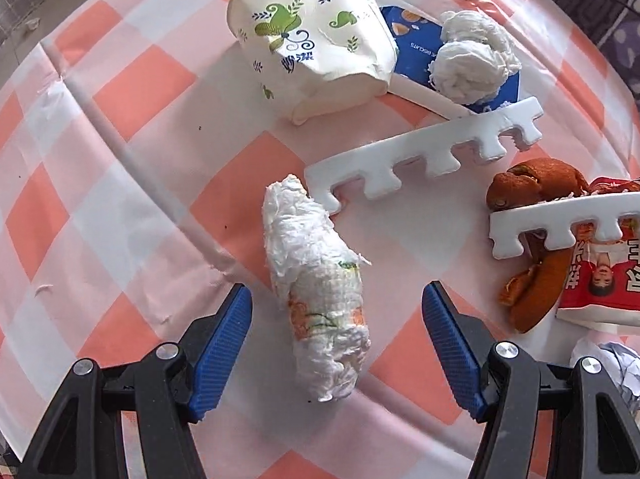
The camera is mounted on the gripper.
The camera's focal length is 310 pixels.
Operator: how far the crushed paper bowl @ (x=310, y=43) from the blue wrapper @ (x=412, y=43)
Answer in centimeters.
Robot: Around 6.5 centimeters, point to point.
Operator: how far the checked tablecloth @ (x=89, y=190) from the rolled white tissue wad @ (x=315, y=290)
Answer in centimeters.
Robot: Around 14.1 centimeters, point to point.
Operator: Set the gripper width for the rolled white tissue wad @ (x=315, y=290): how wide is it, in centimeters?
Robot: I'd say 3.2 centimeters.
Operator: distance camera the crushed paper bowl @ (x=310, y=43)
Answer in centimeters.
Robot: 12.6 centimeters from the camera.
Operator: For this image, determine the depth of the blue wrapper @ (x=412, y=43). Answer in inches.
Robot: I'd estimate 6.1 inches.
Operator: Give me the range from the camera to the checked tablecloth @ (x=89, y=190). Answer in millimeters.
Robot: Approximately 135 millimeters.
